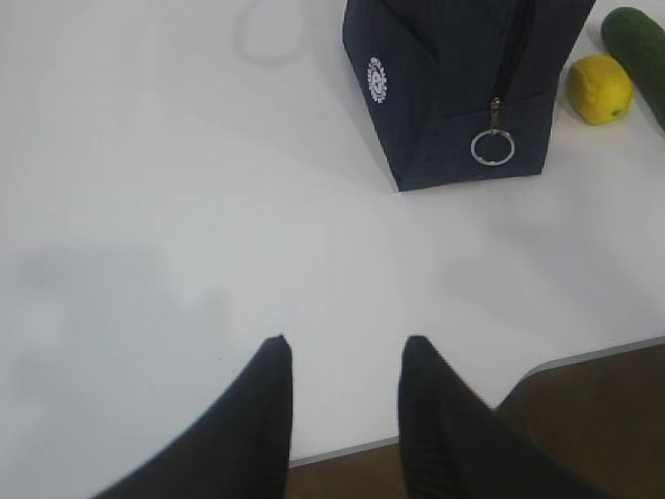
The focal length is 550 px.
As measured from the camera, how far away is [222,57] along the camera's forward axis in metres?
0.55

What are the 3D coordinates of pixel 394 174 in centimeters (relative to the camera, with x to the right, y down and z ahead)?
(5.0, -6.1, 44.4)

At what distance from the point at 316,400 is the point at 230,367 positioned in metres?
0.06

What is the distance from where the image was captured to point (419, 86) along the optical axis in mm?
370

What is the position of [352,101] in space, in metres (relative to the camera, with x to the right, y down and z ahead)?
(0.019, -0.138, 0.510)

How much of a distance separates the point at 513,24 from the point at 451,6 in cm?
4.0

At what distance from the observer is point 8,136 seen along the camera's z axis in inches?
19.73

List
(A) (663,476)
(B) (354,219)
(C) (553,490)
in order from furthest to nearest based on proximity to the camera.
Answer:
1. (B) (354,219)
2. (A) (663,476)
3. (C) (553,490)

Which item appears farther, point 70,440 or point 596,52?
point 596,52

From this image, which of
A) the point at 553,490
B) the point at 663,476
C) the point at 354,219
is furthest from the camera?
the point at 354,219

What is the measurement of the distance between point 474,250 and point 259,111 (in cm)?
23.6

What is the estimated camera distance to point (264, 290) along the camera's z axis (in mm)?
404

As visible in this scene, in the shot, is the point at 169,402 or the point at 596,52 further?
the point at 596,52

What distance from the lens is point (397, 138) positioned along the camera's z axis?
16.50 inches

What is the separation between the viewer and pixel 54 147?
0.49m

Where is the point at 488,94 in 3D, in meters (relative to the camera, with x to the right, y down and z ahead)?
(0.104, -0.103, 0.364)

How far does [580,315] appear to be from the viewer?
15.11 inches

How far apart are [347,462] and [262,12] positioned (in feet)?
1.53

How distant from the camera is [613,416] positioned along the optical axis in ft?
1.15

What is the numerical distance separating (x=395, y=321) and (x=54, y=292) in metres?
0.25

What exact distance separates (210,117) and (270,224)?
5.50 inches

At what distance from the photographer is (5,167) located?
0.48 metres

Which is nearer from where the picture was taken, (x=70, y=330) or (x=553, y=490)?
(x=553, y=490)
